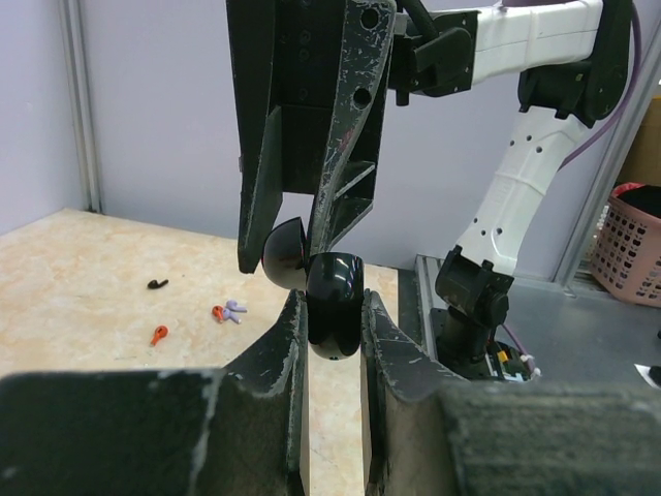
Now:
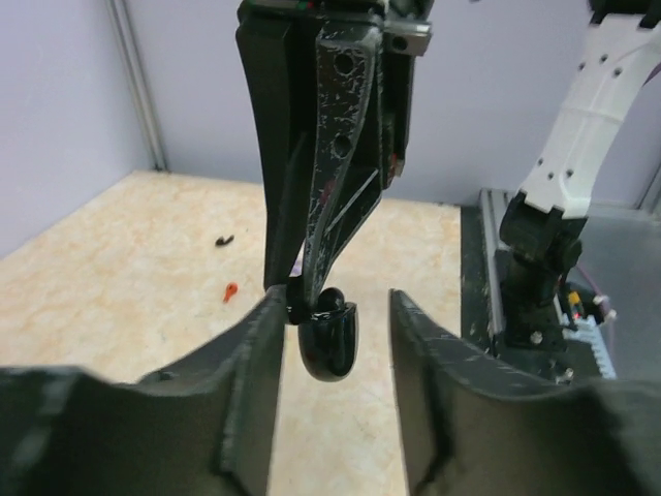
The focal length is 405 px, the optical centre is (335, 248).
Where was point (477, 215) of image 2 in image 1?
[413, 278]
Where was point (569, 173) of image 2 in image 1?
[499, 231]
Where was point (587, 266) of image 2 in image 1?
[513, 327]
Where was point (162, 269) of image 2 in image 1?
[83, 308]
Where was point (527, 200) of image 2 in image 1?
[462, 254]
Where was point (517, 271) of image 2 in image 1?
[452, 326]
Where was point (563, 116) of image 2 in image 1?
[492, 182]
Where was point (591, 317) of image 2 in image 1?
[518, 375]
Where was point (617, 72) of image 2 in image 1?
[539, 150]
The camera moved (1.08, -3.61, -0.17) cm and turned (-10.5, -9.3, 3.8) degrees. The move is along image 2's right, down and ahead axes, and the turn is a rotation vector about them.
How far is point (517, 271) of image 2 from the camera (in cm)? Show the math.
Match in image 1: (452, 326)
Lens distortion: small
With the camera's turn undone = (452, 326) rotated by (10.5, 9.3, -3.8) degrees = (528, 243)
Disparity in y = 243 - 271 = -28 px
Pixels from centre = 243 - 248 = -5 px
Depth = (focal length * move down - pixels from centre * move ahead) / disparity = (405 * (-3.61) - (-5) * (-0.17)) / (-28) = (-1462.05 - 0.85) / (-28) = -1462.9 / (-28) = 52.2 cm
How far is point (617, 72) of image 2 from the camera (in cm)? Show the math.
Match in image 1: (539, 150)
Lens distortion: small
With the camera's turn undone = (539, 150) rotated by (10.5, 9.3, -3.8) degrees = (638, 32)
Disparity in y = 32 - 72 = -40 px
Pixels from centre = 32 - 248 = -216 px
Depth = (focal length * move down - pixels from centre * move ahead) / disparity = (405 * (-3.61) - (-216) * (-0.17)) / (-40) = (-1462.05 - 36.72) / (-40) = -1498.77 / (-40) = 37.5 cm
